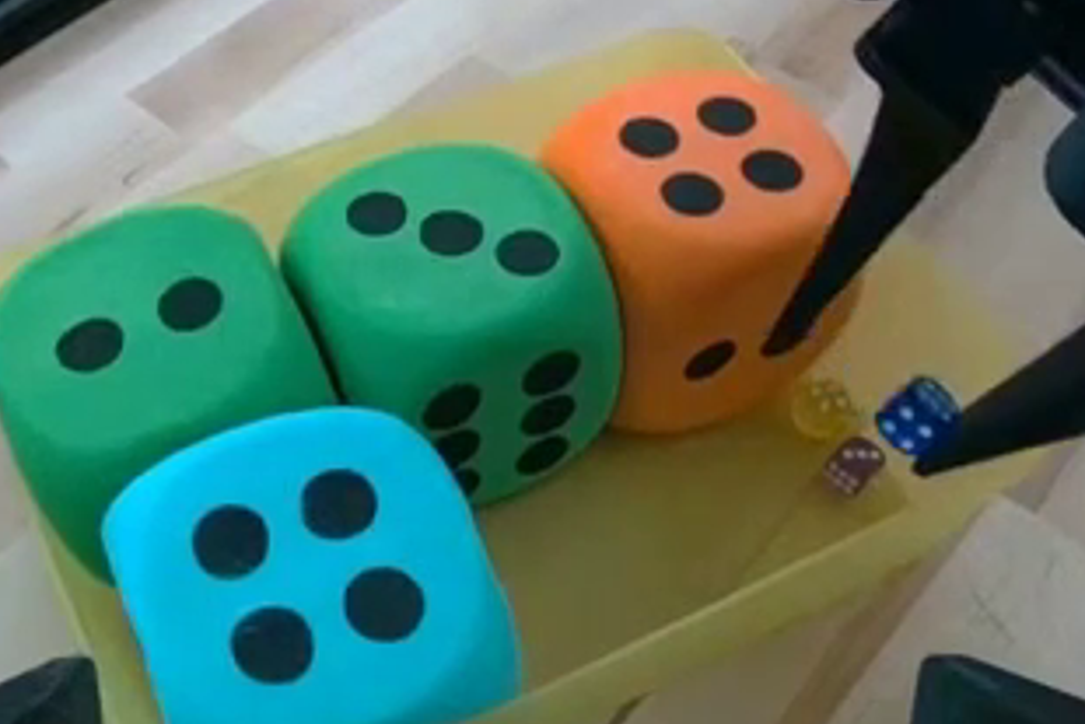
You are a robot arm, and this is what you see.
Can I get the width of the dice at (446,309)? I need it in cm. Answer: about 7.9 cm
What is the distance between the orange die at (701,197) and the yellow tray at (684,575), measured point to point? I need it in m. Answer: about 0.110 m
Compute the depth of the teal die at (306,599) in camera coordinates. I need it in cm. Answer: about 24.2 cm
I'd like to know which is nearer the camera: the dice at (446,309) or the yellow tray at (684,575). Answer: the dice
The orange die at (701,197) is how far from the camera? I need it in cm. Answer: about 30.9 cm
